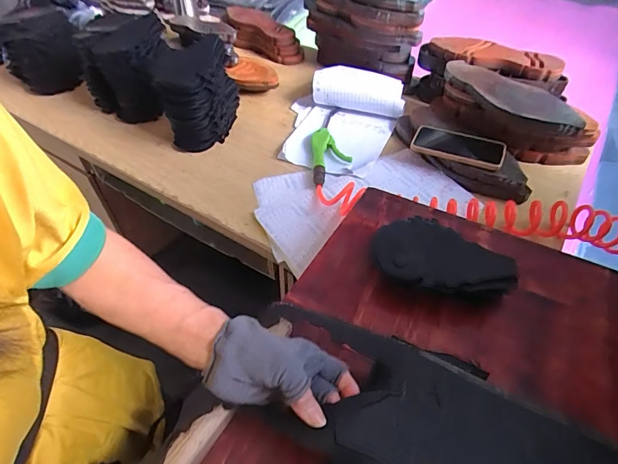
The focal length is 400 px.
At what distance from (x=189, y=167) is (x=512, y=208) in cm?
59.9

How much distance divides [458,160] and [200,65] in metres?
0.505

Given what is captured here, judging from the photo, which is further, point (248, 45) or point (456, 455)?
point (248, 45)

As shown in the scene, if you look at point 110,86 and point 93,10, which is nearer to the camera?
point 110,86

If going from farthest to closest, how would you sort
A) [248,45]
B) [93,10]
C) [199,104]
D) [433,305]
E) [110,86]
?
[93,10] > [248,45] > [110,86] > [199,104] > [433,305]

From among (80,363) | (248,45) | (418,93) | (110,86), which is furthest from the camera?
(248,45)

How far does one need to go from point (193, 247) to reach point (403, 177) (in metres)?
0.473

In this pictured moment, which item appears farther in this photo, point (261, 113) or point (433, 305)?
point (261, 113)

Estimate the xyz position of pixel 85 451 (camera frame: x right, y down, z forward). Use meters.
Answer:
(-0.208, 0.203, 0.364)

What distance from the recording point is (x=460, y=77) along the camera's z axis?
2.593ft

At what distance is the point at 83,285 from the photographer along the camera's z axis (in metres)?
0.345

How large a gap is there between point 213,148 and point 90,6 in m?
1.706

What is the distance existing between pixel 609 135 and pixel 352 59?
5.845ft

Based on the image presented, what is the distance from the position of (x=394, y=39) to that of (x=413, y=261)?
0.635 metres

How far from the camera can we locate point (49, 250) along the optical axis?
33.5 centimetres

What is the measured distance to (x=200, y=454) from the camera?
0.358 metres

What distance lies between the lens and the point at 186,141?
79.9 cm

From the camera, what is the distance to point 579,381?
0.409 m

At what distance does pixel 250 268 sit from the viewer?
802 millimetres

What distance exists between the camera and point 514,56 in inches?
32.95

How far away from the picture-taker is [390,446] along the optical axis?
306 millimetres

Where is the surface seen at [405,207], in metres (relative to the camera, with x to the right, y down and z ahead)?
(0.145, -0.037, 0.592)

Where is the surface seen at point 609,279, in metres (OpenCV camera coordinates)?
(0.368, 0.059, 0.486)
